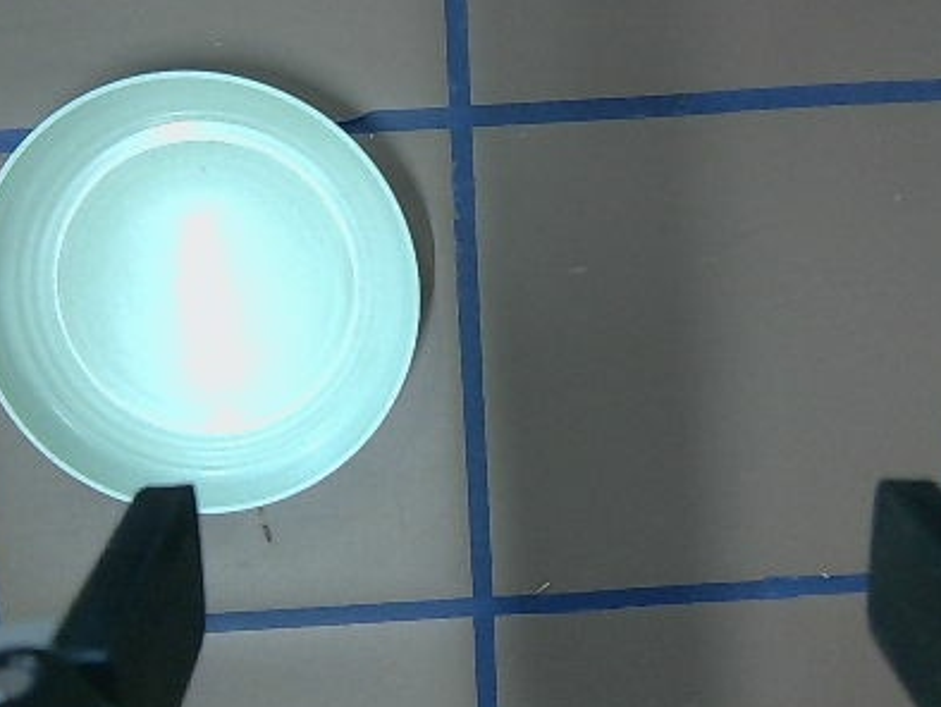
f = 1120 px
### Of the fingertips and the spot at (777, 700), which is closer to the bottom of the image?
the spot at (777, 700)

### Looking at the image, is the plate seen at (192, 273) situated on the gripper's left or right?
left

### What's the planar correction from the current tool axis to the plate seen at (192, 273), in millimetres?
138 left / 50 down

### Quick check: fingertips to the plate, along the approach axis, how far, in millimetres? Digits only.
340

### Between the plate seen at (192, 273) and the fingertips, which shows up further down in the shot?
the fingertips

